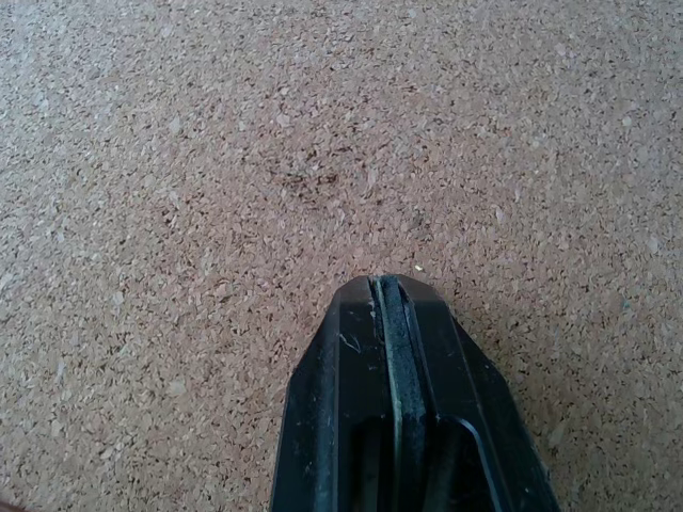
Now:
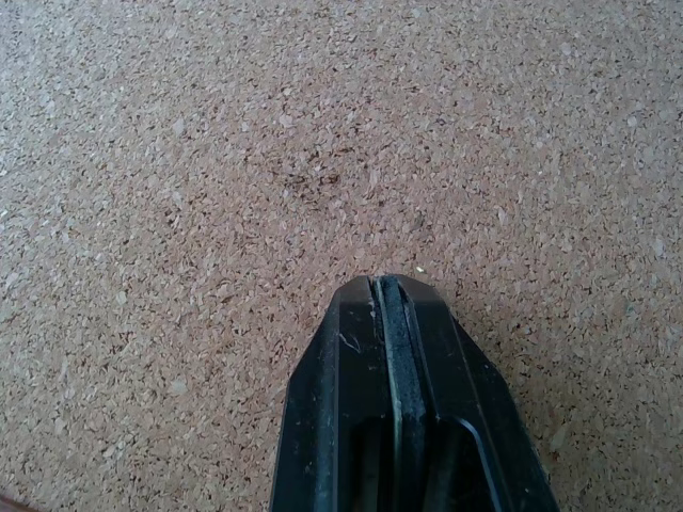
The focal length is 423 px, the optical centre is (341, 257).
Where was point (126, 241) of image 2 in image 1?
[123, 241]
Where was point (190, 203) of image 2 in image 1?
[187, 202]
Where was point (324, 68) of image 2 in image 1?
[321, 68]
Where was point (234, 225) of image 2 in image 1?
[232, 225]
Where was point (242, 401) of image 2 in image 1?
[242, 401]
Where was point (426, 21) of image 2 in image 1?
[422, 22]
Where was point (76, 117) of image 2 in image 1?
[70, 116]
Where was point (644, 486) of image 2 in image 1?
[641, 481]
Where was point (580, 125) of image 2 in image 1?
[575, 124]
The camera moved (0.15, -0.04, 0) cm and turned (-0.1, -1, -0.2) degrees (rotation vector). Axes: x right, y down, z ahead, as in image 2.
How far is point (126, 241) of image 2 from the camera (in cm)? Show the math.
Same point in image 1: (123, 241)
Lens distortion: small
With the camera's turn undone = (123, 241) rotated by (0.1, 1, 0.2) degrees = (132, 240)
Shift in x = 132 − 126 = 6 px, too small to triangulate
Depth ≈ 11.6 cm
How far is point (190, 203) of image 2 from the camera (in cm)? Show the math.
Same point in image 1: (187, 202)
Lens distortion: small
With the camera's turn undone = (187, 202) rotated by (0.1, 1, 0.2) degrees = (195, 201)
Shift in x = 195 − 190 = 5 px, too small to triangulate
Depth ≈ 11.8 cm
